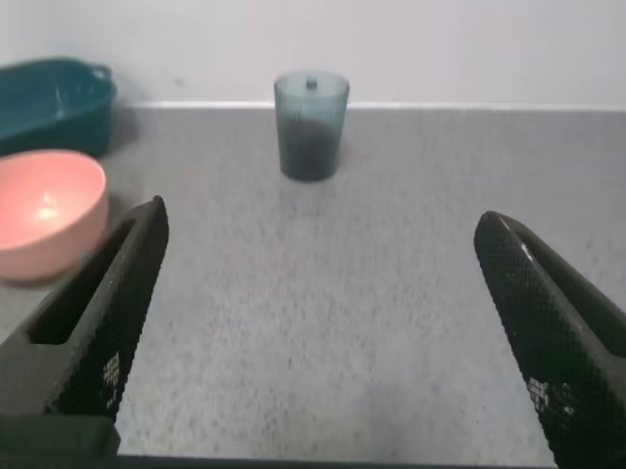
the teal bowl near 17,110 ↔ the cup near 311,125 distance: 434 mm.
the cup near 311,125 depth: 466 mm.
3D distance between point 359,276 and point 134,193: 283 mm.
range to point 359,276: 406 mm.
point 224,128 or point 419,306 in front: Point 419,306.
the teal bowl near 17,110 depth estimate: 572 mm.
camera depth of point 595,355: 79 mm.
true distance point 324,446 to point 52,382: 254 mm.
